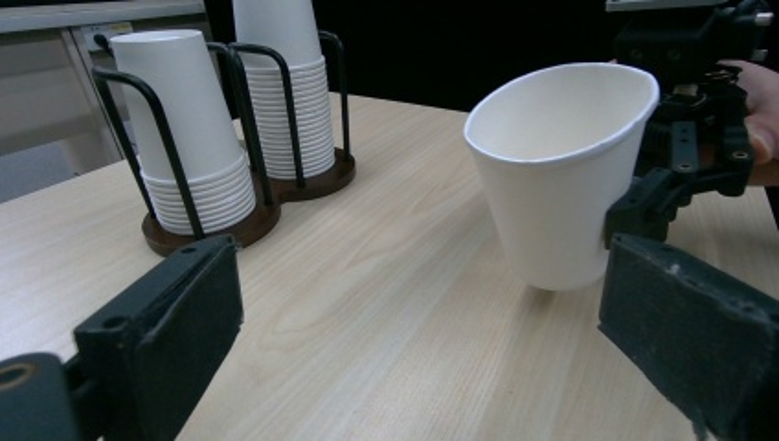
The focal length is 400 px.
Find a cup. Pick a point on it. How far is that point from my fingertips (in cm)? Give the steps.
Where the fingertips would meet: pixel (425, 243), depth ≈ 11.2 cm
Cup: pixel (555, 127), depth ≈ 20.0 cm
Forward = object depth - fingertip depth = 20.0 - 11.2 = 8.8 cm
Right of the fingertips ≈ 7.4 cm
Down from the fingertips ≈ -5.3 cm
Total distance = √(forward² + right² + down²) = √(8.8² + 7.4² + (-5.3)²) = 12.7 cm
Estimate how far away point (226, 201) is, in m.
0.294
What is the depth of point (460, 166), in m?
0.416
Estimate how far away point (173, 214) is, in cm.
28.6
